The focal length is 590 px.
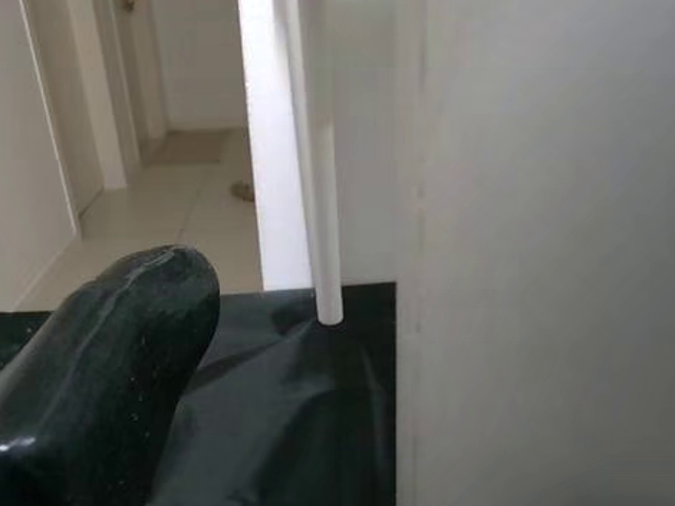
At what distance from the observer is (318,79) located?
536mm

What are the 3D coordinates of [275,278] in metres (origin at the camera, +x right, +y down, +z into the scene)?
(-0.070, 0.028, 0.667)

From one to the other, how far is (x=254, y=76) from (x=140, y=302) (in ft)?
1.75

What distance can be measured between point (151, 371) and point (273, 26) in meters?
0.54

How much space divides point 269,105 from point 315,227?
13.1 centimetres

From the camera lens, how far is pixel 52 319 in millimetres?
69

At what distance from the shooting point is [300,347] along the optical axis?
61.2cm

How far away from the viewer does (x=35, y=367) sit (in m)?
0.06

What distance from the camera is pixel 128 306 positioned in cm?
7.3

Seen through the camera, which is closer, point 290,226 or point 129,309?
point 129,309

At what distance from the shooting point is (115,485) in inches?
2.56

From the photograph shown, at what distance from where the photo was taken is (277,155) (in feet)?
1.98

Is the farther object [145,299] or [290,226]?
[290,226]

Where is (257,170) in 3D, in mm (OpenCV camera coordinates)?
(-83, -87, 612)

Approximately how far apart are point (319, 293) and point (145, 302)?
55.1cm

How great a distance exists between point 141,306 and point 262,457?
1.449 ft

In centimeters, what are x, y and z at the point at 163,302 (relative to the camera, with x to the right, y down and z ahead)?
(-2.3, 0.7, 7.9)

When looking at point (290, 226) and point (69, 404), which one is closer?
point (69, 404)

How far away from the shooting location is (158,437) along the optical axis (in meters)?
0.08

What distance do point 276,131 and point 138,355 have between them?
543 mm

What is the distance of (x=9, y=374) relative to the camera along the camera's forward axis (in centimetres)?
6.2
